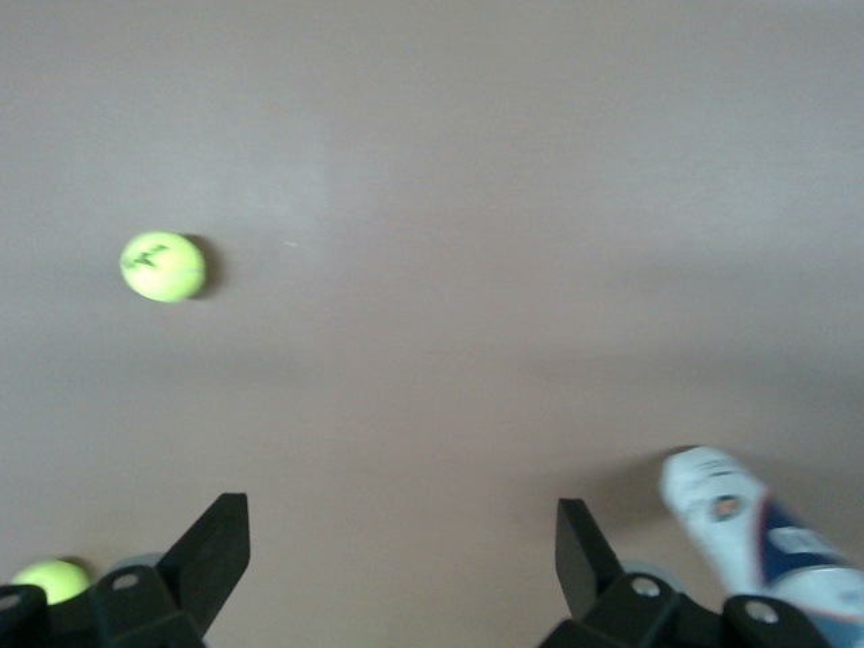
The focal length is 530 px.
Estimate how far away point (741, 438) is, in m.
0.535
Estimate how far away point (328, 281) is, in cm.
53.9
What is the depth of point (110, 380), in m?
0.580
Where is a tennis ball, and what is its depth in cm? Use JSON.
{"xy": [159, 262], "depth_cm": 48.9}
